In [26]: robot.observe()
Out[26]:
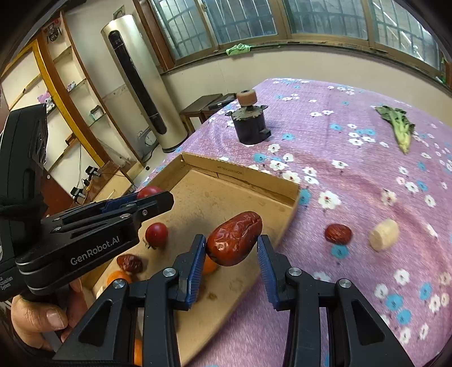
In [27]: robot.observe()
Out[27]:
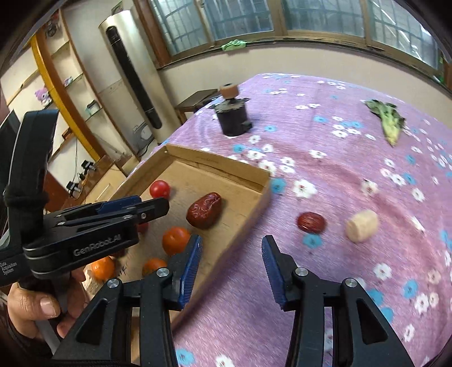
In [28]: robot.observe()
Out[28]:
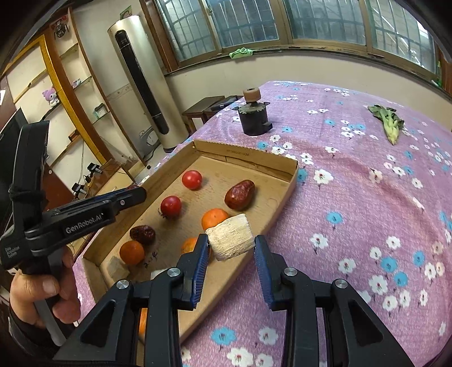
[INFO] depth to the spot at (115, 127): 151.8 cm.
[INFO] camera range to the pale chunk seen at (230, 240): 11.3 cm.
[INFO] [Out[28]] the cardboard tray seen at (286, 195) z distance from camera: 18.5 cm.
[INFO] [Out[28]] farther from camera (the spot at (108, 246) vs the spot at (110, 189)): The spot at (110, 189).
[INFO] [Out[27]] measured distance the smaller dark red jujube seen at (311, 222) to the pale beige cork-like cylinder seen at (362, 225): 5.4 cm.
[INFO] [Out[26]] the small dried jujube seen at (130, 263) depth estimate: 18.1 cm.
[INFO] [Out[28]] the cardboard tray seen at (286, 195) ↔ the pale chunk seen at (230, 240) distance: 9.9 cm.
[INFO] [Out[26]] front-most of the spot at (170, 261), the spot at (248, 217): The spot at (248, 217).
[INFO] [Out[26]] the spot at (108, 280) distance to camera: 16.1 cm.
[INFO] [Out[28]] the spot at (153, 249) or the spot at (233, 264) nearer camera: The spot at (233, 264).
